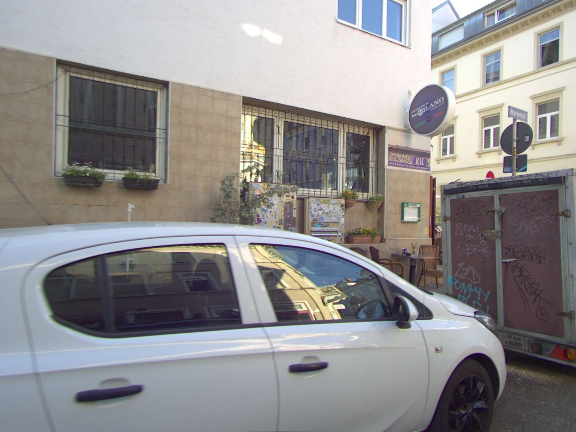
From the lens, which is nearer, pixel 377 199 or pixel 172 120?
pixel 172 120

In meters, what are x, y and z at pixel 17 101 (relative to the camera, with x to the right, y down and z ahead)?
(-3.35, -1.36, 4.37)

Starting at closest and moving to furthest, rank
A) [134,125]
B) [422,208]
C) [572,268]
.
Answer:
1. [572,268]
2. [422,208]
3. [134,125]

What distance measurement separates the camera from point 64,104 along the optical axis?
4.72 metres

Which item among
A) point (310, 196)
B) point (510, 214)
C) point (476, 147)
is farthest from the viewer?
point (476, 147)

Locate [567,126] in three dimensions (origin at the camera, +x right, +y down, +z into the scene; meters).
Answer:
(13.76, -4.23, 17.62)

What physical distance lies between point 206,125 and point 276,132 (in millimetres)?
1497

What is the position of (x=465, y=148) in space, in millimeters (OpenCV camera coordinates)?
(11028, -4053, 22169)

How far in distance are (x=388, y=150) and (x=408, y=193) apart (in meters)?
1.08

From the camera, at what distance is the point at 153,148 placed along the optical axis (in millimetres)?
5400

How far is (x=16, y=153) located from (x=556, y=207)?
6.01 meters

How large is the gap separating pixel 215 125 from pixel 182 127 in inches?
21.0

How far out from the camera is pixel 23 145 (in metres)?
4.39

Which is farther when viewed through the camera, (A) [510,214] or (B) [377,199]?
(B) [377,199]

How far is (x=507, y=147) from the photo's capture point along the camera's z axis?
6895mm

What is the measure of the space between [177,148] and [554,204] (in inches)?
185

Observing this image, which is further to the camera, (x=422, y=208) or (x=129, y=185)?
(x=422, y=208)

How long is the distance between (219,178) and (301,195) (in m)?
1.72

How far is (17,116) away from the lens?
174 inches

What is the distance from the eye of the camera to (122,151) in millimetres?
11067

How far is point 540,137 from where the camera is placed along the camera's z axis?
737 inches

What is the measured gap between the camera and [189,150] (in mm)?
5443

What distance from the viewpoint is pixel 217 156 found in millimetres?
5678
